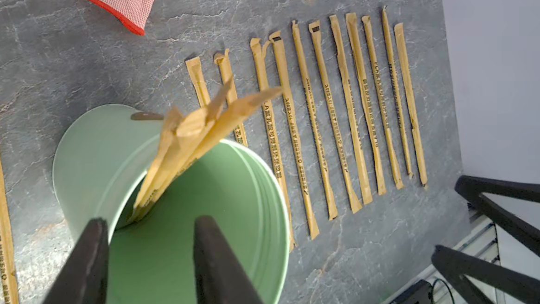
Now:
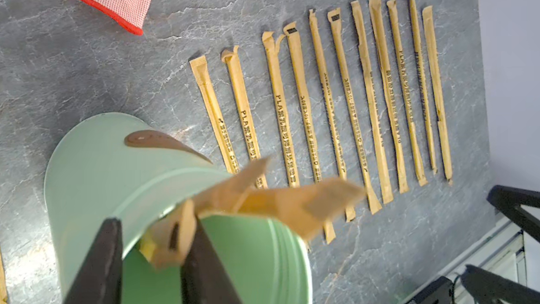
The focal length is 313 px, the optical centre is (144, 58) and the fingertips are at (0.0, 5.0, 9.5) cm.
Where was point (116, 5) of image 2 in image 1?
[122, 7]
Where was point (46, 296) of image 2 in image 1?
[50, 274]
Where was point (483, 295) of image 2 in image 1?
[450, 271]
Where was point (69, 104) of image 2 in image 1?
[77, 94]
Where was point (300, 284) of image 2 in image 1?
[280, 237]
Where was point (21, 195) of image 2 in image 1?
[32, 175]
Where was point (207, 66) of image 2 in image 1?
[201, 66]
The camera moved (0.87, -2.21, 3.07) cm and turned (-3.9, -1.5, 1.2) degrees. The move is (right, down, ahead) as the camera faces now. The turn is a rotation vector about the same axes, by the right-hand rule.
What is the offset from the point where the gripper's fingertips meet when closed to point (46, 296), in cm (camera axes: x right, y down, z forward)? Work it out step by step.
Same point in image 1: (50, 274)
Lens distortion: small
Corrected for the turn = (50, 274) rotated by (3.9, 1.5, -1.2) degrees = (67, 244)
Parallax in y = 244 - 296 = -52 px
Pixels from centre = 244 - 58 = 186 px
Depth = (focal length * move down - pixels from centre * move ahead) / parallax = (313 * (-2.21) - 186 * 3.07) / (-52) = (-691.73 - 571.02) / (-52) = -1262.75 / (-52) = 24.3 cm
Right of the camera ~ -7.7 cm
Down from the camera ~ 17.4 cm
From the fingertips = (right, down, depth) - fingertips = (-7.7, 17.4, 24.3) - (0.0, 5.0, 9.5) = (-7.7, 12.4, 14.8) cm
If I closed now, would that point be between the fingertips? no
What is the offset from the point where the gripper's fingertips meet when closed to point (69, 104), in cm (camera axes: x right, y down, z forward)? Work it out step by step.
Same point in image 1: (77, 94)
Lens distortion: small
Corrected for the turn = (77, 94) rotated by (3.9, 1.5, -1.2) degrees = (86, 74)
Parallax in y = 74 - 104 = -30 px
Pixels from centre = 74 - 58 = 16 px
Depth = (focal length * move down - pixels from centre * move ahead) / parallax = (313 * (-2.21) - 16 * 3.07) / (-30) = (-691.73 - 49.12) / (-30) = -740.85 / (-30) = 24.7 cm
Right of the camera ~ -6.0 cm
Down from the camera ~ 3.4 cm
From the fingertips = (right, down, depth) - fingertips = (-6.0, 3.4, 24.7) - (0.0, 5.0, 9.5) = (-6.0, -1.6, 15.2) cm
If I closed now, would that point be between the fingertips? no
